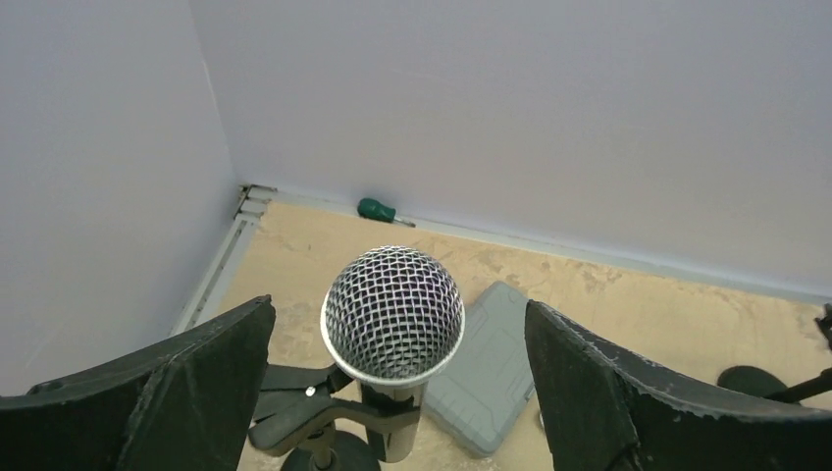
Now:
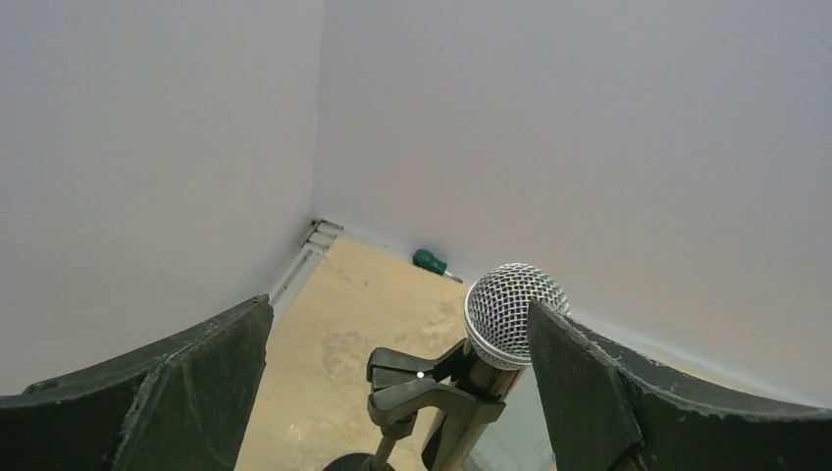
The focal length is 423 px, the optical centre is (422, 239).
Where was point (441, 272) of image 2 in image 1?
[390, 219]
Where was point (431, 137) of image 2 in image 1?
[343, 71]
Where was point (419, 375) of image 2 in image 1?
[308, 393]
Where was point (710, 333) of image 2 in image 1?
[679, 235]
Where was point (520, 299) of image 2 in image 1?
[385, 298]
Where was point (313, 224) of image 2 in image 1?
[244, 191]
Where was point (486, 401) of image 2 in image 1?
[394, 413]
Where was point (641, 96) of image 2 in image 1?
out of view
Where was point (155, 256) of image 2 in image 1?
[18, 277]
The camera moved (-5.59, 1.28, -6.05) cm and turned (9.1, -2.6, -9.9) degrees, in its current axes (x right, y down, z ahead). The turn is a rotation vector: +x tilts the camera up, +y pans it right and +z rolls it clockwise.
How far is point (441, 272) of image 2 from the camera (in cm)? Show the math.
Same point in image 1: (390, 219)
Lens distortion: small
With the camera's turn undone = (390, 219) rotated by (-9.1, 2.6, 9.9) degrees = (407, 282)
Parallax in x = 407 − 441 = -34 px
Pixels from centre = 407 − 422 = -15 px
Depth = (focal length × move right − pixels from centre × move ahead) ÷ parallax = (423 × (-5.59) − (-15) × (-6.05)) ÷ (-34) = (-2364.57 − 90.75) ÷ (-34) = -2455.32 ÷ (-34) = 72.2 cm
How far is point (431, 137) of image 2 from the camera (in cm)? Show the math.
Same point in image 1: (343, 71)
Lens distortion: small
With the camera's turn undone = (343, 71) rotated by (-9.1, 2.6, 9.9) degrees = (389, 137)
Parallax in x = 389 − 431 = -42 px
Pixels from centre = 389 − 422 = -33 px
Depth = (focal length × move right − pixels from centre × move ahead) ÷ parallax = (423 × (-5.59) − (-33) × (-6.05)) ÷ (-42) = (-2364.57 − 199.65) ÷ (-42) = -2564.22 ÷ (-42) = 61.1 cm
